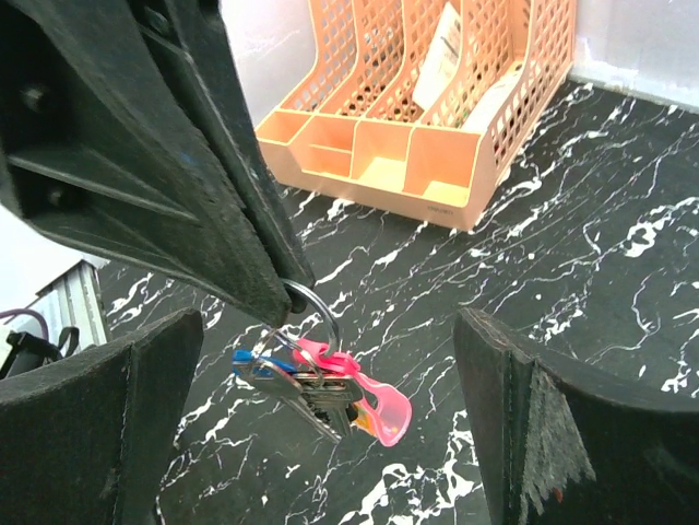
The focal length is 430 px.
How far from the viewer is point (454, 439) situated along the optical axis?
36.0 cm

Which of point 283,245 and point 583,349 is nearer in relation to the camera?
point 283,245

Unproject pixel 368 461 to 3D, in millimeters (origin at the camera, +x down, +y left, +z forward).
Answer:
(170, -16, 374)

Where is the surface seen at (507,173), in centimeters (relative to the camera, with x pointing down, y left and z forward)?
(-11.1, -18.8, 51.3)

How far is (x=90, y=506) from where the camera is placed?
8.2 centimetres

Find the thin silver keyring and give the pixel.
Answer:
[319,305]

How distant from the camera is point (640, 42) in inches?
19.68

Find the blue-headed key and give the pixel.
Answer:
(249, 362)

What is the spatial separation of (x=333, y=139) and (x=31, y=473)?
1.813 feet

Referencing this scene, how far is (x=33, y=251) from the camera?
0.685 metres

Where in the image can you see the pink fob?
[382,408]

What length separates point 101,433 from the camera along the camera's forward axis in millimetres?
85

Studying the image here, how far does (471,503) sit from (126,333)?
0.490 metres

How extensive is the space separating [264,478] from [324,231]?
29.9cm

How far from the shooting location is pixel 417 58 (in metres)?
0.578

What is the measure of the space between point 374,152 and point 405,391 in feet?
1.012

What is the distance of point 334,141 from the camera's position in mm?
581

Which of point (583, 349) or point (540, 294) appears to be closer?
point (583, 349)

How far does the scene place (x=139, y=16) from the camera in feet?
0.305

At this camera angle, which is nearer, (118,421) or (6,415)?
(6,415)
